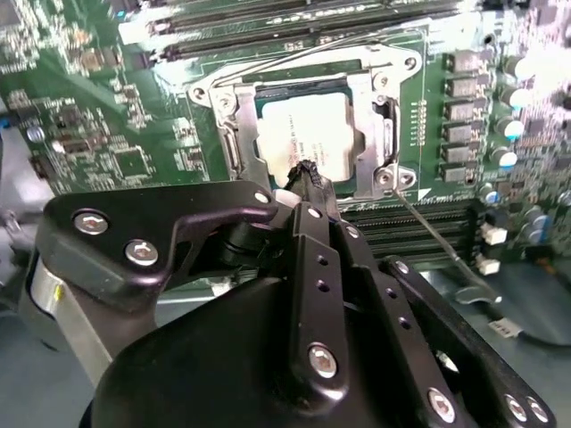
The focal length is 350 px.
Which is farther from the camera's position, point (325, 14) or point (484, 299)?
point (484, 299)

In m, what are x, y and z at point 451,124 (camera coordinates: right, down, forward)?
(0.077, -0.040, 0.163)

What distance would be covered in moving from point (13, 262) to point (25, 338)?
0.176 ft

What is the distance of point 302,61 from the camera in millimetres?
152

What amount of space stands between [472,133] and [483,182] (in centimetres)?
2.9

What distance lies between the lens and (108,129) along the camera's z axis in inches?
6.86

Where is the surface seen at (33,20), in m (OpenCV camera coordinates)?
(-0.108, -0.082, 0.150)

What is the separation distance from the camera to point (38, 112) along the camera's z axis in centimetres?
17.1

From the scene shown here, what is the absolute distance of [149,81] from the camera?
0.161 m

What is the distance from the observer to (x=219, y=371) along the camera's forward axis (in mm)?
62

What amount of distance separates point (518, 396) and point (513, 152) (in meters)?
0.118

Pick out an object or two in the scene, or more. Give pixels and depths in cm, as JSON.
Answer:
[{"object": "cpu", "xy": [308, 135], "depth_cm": 16.3}, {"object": "motherboard", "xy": [99, 116], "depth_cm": 17.1}, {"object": "thin lever", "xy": [437, 236], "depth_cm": 19.1}]

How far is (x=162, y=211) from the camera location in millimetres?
87

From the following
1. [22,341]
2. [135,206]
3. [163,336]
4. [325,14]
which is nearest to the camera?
[163,336]

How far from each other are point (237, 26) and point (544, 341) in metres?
0.198

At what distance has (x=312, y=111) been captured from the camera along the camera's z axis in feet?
0.514

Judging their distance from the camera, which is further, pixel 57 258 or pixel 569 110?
pixel 569 110

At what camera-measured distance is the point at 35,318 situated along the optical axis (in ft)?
0.265
